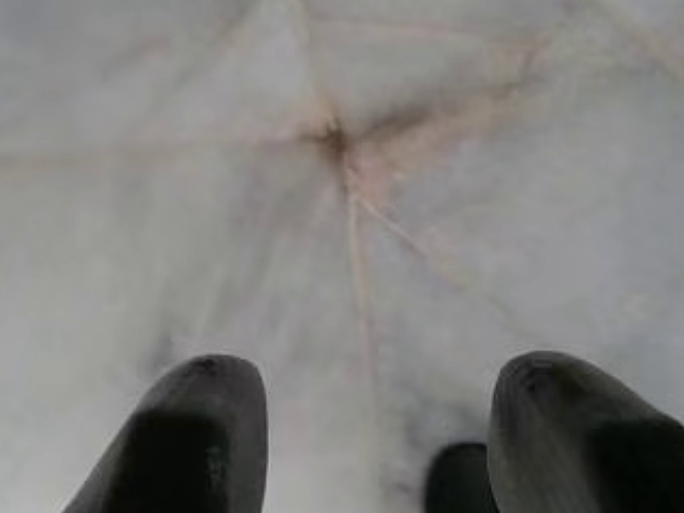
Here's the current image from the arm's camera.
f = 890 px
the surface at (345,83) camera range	70.5 cm
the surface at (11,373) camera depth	68.5 cm
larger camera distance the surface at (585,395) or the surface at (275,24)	the surface at (275,24)
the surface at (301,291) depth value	68.2 cm
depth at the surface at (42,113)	71.3 cm
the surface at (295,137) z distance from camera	70.0 cm
